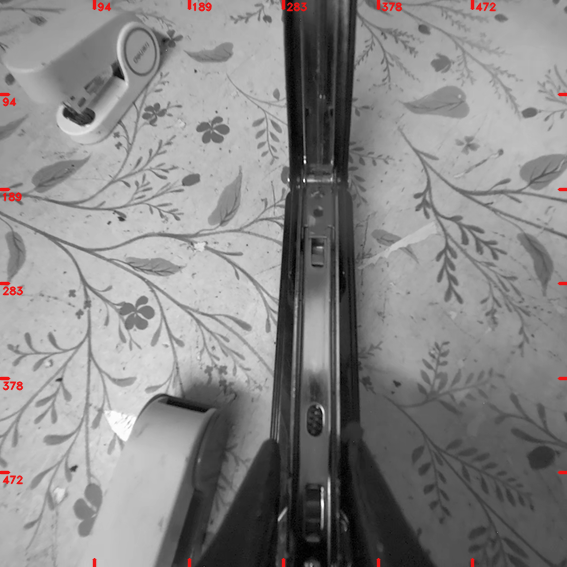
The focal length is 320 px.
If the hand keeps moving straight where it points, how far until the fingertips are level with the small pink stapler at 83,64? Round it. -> 11 cm.
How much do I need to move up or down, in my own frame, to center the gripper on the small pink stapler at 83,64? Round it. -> 10 cm up.
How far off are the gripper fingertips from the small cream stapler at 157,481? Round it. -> 5 cm.
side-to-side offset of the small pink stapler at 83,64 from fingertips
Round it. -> 11 cm to the left.
